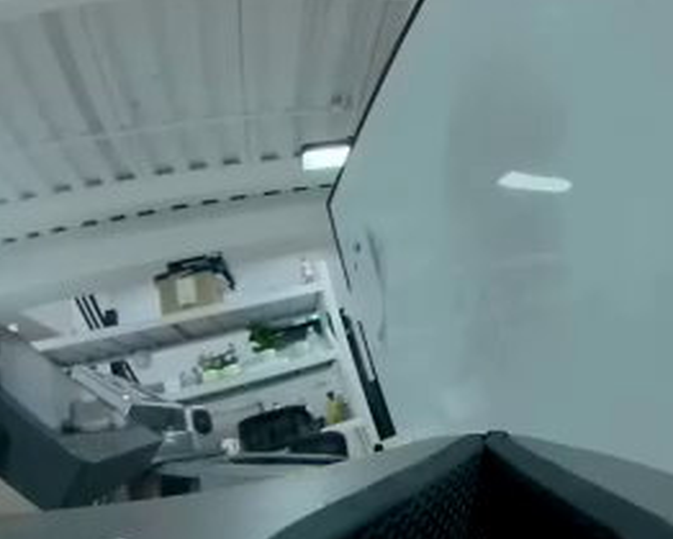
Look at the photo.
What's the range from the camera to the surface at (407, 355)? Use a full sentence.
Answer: The z-distance from the camera to the surface at (407, 355) is 901 mm.
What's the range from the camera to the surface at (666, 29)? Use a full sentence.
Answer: The z-distance from the camera to the surface at (666, 29) is 232 mm.
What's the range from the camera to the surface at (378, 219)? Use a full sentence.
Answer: The z-distance from the camera to the surface at (378, 219) is 936 mm.
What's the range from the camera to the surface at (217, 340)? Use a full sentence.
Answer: The z-distance from the camera to the surface at (217, 340) is 2704 mm.
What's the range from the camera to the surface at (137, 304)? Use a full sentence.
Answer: The z-distance from the camera to the surface at (137, 304) is 3326 mm.
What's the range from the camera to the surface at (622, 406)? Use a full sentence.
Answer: The z-distance from the camera to the surface at (622, 406) is 354 mm.
